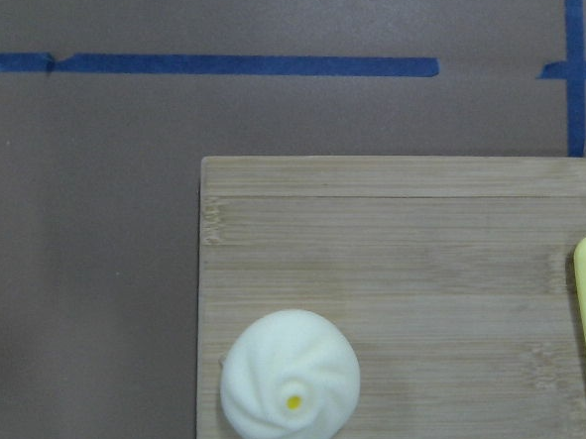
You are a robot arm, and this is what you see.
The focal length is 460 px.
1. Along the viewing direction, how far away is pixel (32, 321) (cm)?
~22.4 centimetres
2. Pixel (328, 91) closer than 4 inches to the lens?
No
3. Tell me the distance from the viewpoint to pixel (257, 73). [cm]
~23.2 centimetres
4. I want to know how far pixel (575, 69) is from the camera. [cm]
~23.6 centimetres
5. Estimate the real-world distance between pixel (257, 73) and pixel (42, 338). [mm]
~168 millimetres
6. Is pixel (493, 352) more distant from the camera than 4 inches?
Yes
